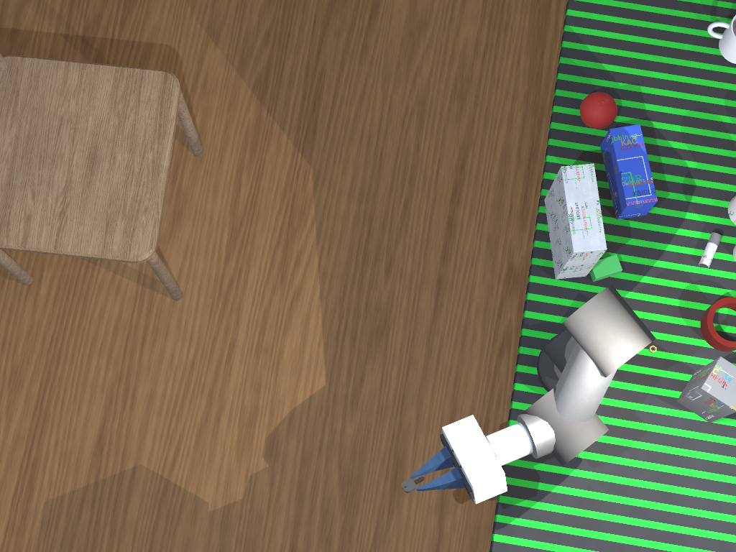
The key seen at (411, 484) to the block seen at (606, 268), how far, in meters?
0.64 metres
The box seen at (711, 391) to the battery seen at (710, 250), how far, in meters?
0.34 metres
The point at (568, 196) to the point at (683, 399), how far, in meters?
0.45 metres
